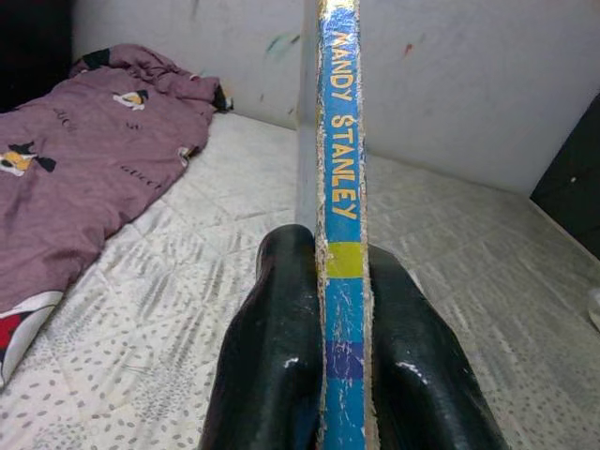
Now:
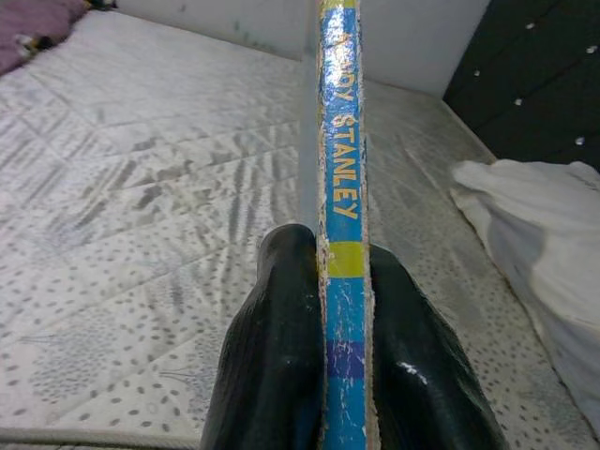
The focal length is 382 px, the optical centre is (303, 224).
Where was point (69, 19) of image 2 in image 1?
[207, 126]
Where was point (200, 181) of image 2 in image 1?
hidden
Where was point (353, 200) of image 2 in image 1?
moved
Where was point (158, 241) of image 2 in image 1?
hidden
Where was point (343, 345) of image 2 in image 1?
moved
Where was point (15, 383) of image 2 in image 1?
out of view
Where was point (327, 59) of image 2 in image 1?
moved
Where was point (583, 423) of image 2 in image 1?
out of view
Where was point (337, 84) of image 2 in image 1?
moved
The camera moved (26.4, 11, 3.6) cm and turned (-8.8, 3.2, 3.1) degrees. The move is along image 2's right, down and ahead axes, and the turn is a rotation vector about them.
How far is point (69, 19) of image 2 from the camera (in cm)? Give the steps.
Same point in image 1: (207, 126)
Lens distortion: small
With the camera's turn undone = (207, 126) rotated by (8.8, -3.2, -3.1) degrees = (171, 65)
Parallax in x = 171 - 69 = 102 px
Pixels from centre = 171 - 303 = -132 px
Depth = (focal length * move right - pixels from centre * move ahead) / parallax = (382 * 26.4 - (-132) * 3.6) / 102 = (10084.8 - (-475.2)) / 102 = 10560 / 102 = 103.5 cm
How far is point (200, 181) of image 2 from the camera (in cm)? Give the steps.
Same point in image 1: hidden, so can't triangulate
Depth by eye ~ 66.8 cm
